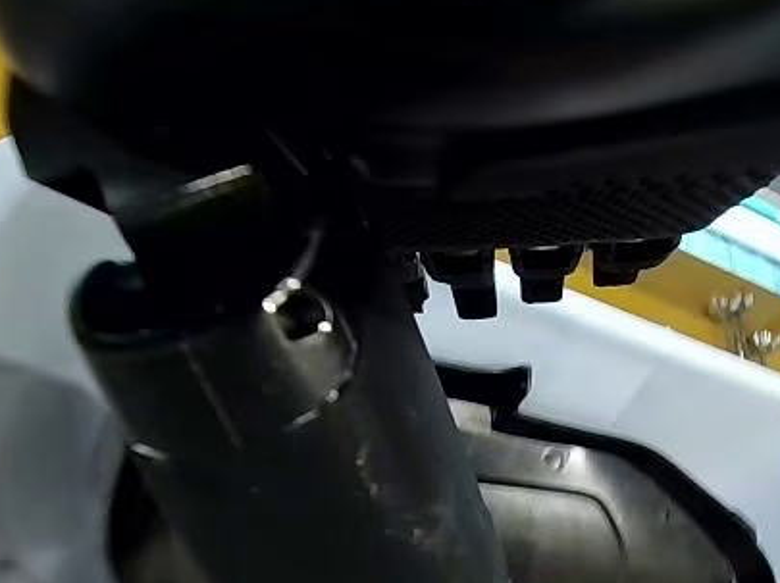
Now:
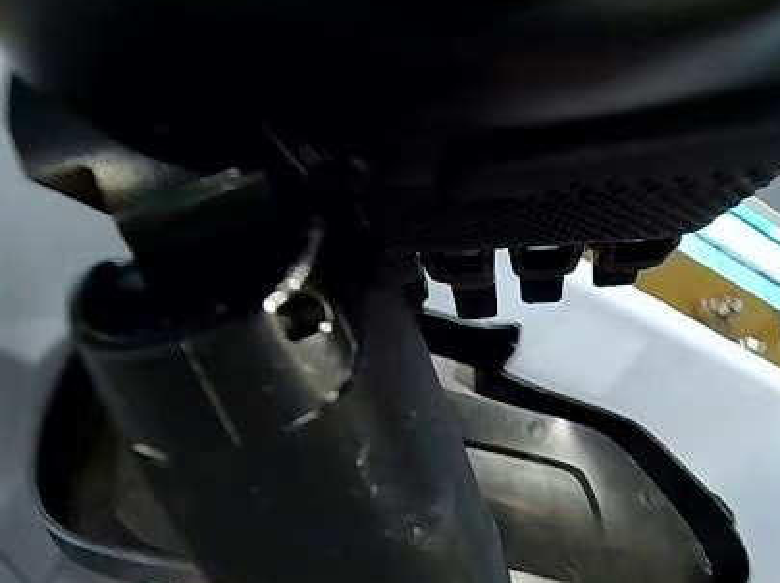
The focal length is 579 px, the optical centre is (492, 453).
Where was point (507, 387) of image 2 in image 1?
[523, 425]
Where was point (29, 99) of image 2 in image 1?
on the gripper
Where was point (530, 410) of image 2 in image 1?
[546, 441]
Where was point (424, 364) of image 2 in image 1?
on the gripper
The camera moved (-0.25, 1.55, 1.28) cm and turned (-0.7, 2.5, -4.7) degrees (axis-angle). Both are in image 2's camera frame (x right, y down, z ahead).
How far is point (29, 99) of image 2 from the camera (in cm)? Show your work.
Same point in image 1: it moves with the camera, so can't triangulate
Depth by eye ≈ 4.7 cm
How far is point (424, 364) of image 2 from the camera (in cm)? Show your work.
Same point in image 1: it moves with the camera, so can't triangulate
Depth by eye ≈ 6.7 cm
